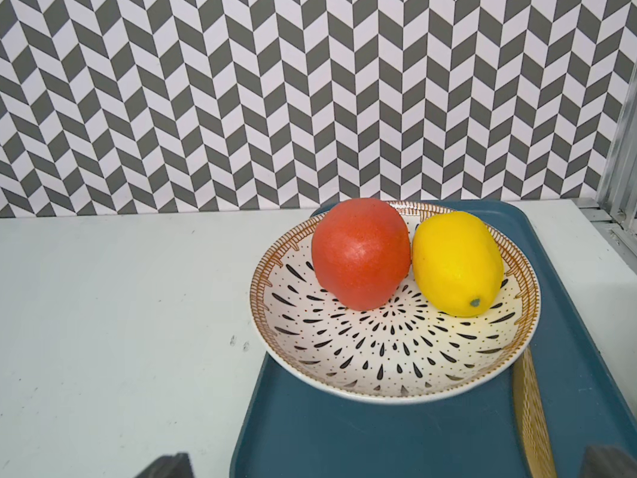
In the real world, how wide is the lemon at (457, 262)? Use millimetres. Approximately 57 millimetres.
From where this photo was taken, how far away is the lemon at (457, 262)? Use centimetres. Approximately 24.9 centimetres.
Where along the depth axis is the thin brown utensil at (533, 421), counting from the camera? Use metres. Approximately 0.220 metres.
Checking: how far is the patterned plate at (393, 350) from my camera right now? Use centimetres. Approximately 25.2 centimetres.
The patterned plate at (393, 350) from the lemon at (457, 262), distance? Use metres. Approximately 0.065 metres.
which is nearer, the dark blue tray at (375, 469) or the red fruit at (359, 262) The dark blue tray.
